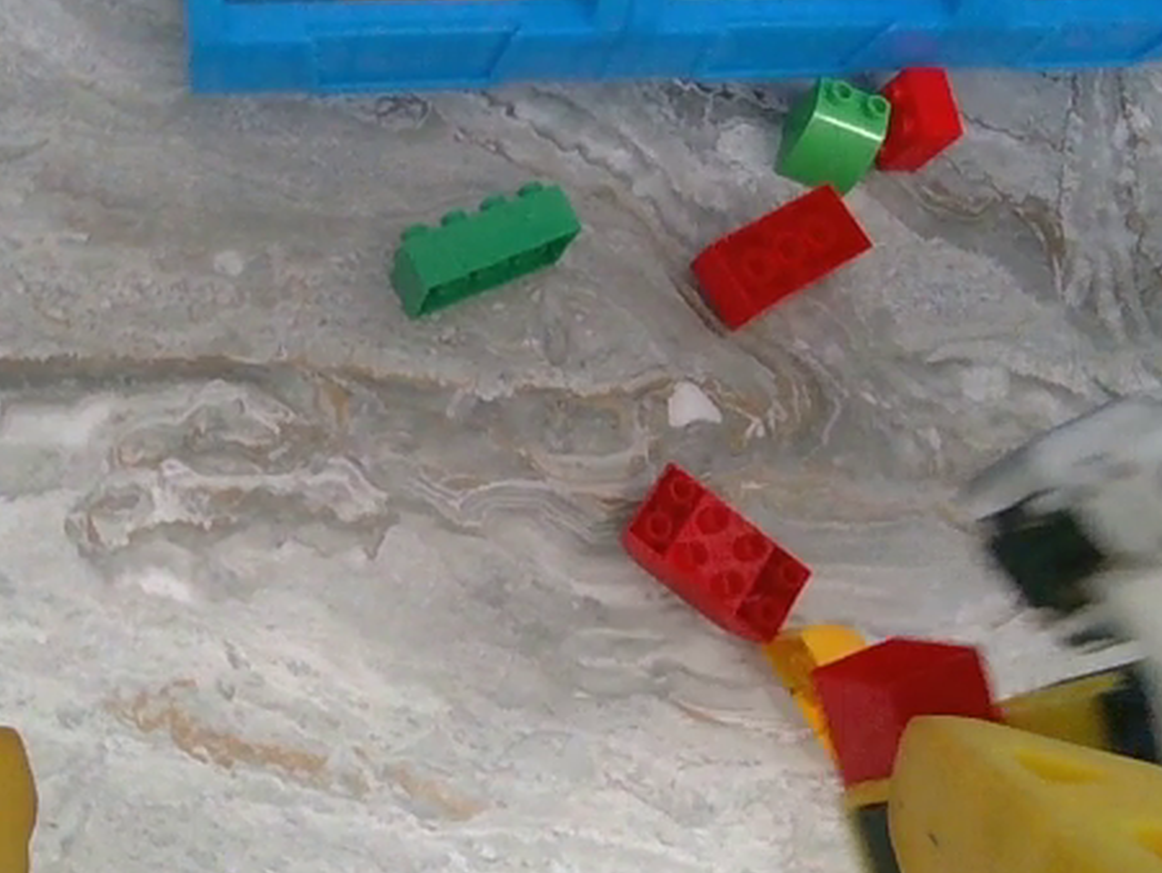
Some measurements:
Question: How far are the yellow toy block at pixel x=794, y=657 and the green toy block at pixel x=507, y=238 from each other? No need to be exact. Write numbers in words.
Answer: seventeen centimetres

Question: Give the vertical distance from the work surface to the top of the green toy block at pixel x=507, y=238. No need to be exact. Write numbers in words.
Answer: three centimetres

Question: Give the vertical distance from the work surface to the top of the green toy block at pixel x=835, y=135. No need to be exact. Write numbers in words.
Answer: three centimetres

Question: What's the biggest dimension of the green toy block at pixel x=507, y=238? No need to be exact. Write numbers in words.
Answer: seven centimetres

